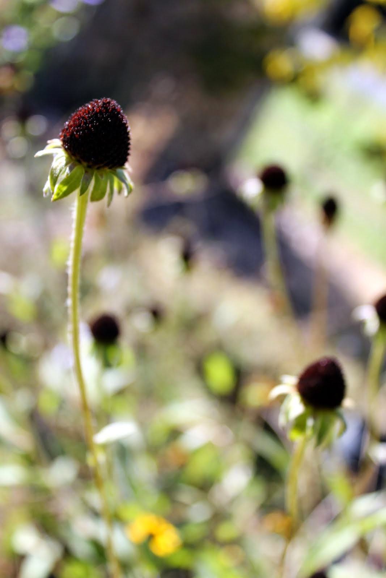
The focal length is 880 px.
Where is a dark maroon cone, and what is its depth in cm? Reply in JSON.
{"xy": [98, 134], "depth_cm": 18.4}
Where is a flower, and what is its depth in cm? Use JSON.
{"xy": [90, 154], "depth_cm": 18.5}
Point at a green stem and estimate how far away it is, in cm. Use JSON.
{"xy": [275, 262], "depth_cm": 34.4}
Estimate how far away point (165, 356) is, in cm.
50.3
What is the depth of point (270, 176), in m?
0.32
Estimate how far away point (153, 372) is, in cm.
48.4
